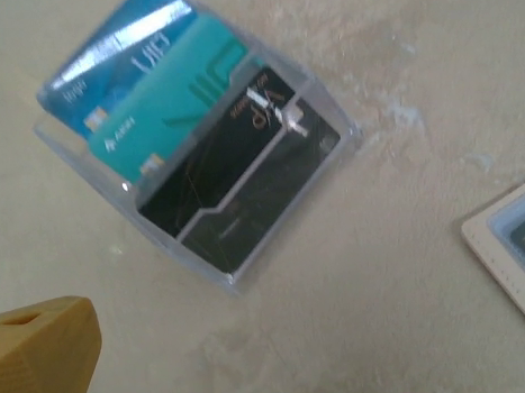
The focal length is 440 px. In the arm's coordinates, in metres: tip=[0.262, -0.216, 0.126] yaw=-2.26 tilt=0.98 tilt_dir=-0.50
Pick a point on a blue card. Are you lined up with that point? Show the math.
Blue card: at (120, 36)
Going straight down, the gripper lands at: (379, 349)
Gap right in the picture ≈ -0.109 m
Gap up in the picture ≈ 0.139 m
Picture right, in the arm's axes = (cos(yaw), sin(yaw)) = (cos(-2.26), sin(-2.26)) = (-0.636, -0.772)
Picture up, in the arm's axes = (-sin(yaw), cos(yaw)) = (0.772, -0.636)
Move = gap right * picture right + gap up * picture up = -0.109 * (-0.636, -0.772) + 0.139 * (0.772, -0.636) = (0.177, -0.004) m
Goal = tip + move = (0.262, -0.216) + (0.177, -0.004) = (0.439, -0.220) m
Length of the move = sqrt(0.177^2 + (-0.004)^2) = 0.177 m
Lined up (within 0.02 m)? 0.177 >= 0.02, so no
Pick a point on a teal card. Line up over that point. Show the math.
Teal card: at (182, 74)
Going straight down, the gripper lands at: (379, 349)
Gap right in the picture ≈ -0.079 m
Gap up in the picture ≈ 0.119 m
Picture right, in the arm's axes = (cos(yaw), sin(yaw)) = (cos(-2.26), sin(-2.26)) = (-0.636, -0.772)
Picture up, in the arm's axes = (-sin(yaw), cos(yaw)) = (0.772, -0.636)
Move = gap right * picture right + gap up * picture up = -0.079 * (-0.636, -0.772) + 0.119 * (0.772, -0.636) = (0.142, -0.015) m
Goal = tip + move = (0.262, -0.216) + (0.142, -0.015) = (0.404, -0.231) m
Length of the move = sqrt(0.142^2 + (-0.015)^2) = 0.143 m
Already lined up (within 0.02 m)? 0.143 >= 0.02, so no
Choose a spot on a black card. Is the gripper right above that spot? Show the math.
Black card: at (233, 165)
Going straight down, the gripper lands at: (379, 349)
Gap right in the picture ≈ -0.055 m
Gap up in the picture ≈ 0.075 m
Picture right, in the arm's axes = (cos(yaw), sin(yaw)) = (cos(-2.26), sin(-2.26)) = (-0.636, -0.772)
Picture up, in the arm's axes = (-sin(yaw), cos(yaw)) = (0.772, -0.636)
Move = gap right * picture right + gap up * picture up = -0.055 * (-0.636, -0.772) + 0.075 * (0.772, -0.636) = (0.093, -0.005) m
Goal = tip + move = (0.262, -0.216) + (0.093, -0.005) = (0.355, -0.221) m
Length of the move = sqrt(0.093^2 + (-0.005)^2) = 0.093 m
Lined up (within 0.02 m)? 0.093 >= 0.02, so no
